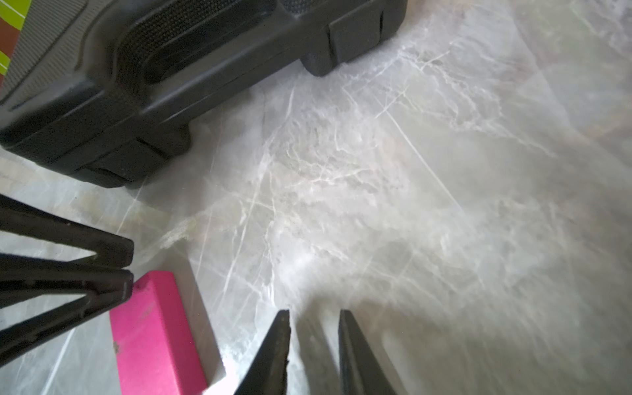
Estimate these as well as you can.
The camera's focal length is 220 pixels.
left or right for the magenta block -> Left
